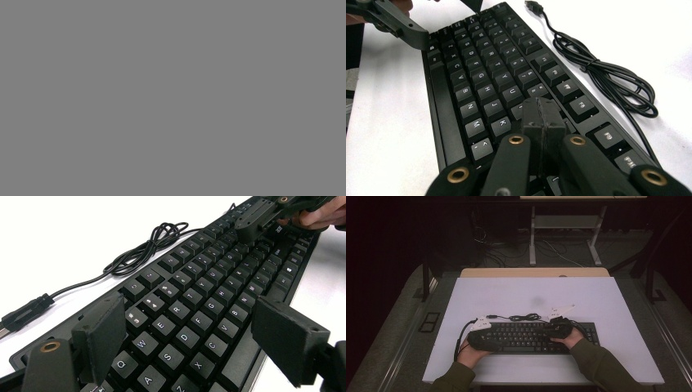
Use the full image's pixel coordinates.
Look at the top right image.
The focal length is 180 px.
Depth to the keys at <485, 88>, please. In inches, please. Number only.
6.3
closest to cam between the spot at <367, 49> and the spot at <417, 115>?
spot at <417, 115>
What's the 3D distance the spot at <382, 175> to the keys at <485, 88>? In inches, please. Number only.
4.4
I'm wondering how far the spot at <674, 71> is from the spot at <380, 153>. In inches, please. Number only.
11.0
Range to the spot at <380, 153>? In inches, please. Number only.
6.3
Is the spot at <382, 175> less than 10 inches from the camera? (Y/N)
Y
